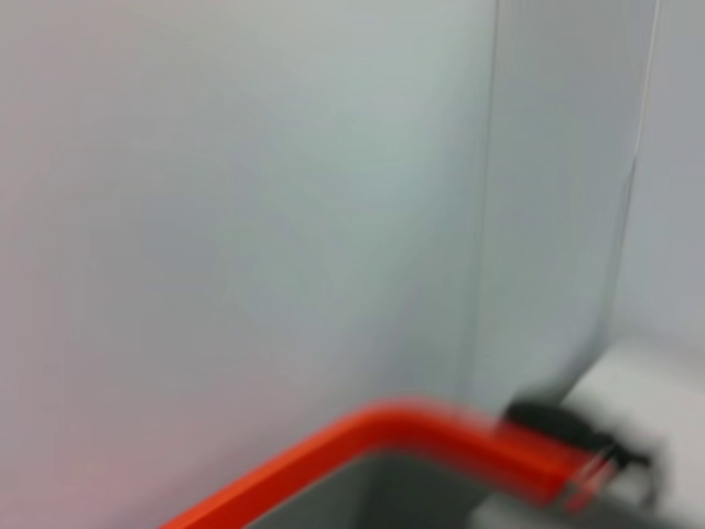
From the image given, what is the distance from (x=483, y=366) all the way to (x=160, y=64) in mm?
441

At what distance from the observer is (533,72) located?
558 mm

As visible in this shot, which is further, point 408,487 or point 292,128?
point 408,487

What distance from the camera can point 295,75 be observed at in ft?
1.140

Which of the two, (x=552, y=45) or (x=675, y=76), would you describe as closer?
(x=552, y=45)

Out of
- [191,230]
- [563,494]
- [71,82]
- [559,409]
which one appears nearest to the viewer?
[71,82]

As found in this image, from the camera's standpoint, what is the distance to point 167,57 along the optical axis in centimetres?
28.7

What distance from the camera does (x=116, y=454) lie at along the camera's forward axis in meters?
0.321

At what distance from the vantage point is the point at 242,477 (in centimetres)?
36.8

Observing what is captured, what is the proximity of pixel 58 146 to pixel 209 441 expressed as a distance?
18.2 cm

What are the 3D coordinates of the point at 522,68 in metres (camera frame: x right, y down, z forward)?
(0.142, -0.161, 0.541)

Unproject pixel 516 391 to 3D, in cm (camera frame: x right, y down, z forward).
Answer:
(18.1, 13.1, 71.9)

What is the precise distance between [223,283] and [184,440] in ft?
0.280

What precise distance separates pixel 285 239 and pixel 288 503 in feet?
0.487

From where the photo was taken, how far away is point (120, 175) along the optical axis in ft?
0.932

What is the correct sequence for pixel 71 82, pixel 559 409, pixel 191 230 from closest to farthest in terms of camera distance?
pixel 71 82 < pixel 191 230 < pixel 559 409

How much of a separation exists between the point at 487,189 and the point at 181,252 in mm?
306

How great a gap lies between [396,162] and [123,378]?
22.0cm

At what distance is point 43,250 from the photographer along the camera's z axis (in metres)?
0.266

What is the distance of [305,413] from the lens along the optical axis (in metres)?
0.430

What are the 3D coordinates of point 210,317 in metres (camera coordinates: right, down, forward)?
(-0.070, 0.025, 0.346)

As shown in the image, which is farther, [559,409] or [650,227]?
[650,227]

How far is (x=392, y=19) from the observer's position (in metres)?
0.396
